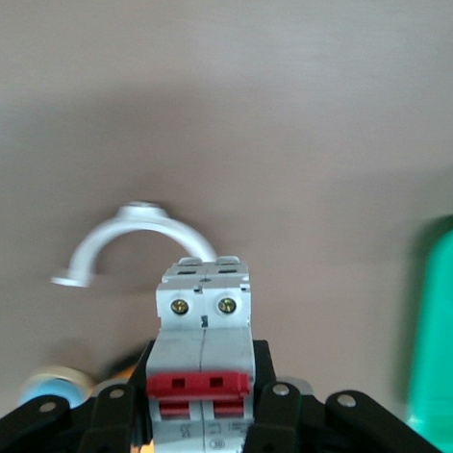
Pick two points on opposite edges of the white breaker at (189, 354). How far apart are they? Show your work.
True size ≈ 3.6 cm
Edge pixels: (150, 354), (253, 354)
Size in pixels = 253 - 150 = 103 px
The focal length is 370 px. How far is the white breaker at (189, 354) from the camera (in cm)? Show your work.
Depth = focal length · true size / size in pixels = 370 · 3.6 / 103 = 12.9 cm
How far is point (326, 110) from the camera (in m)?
0.290
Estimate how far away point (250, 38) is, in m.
0.271
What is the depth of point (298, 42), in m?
0.272
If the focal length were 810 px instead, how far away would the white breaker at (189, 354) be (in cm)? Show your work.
Depth = focal length · true size / size in pixels = 810 · 3.6 / 103 = 28.3 cm
